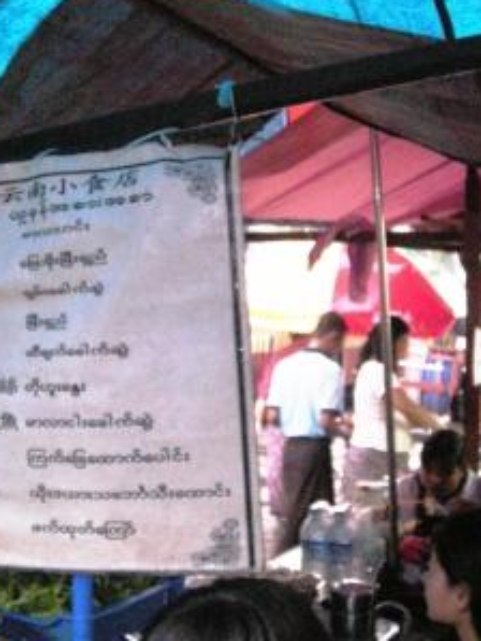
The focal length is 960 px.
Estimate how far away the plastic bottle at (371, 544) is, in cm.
389.2
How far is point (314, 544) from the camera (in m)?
3.721
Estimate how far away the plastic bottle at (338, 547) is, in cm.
363.7
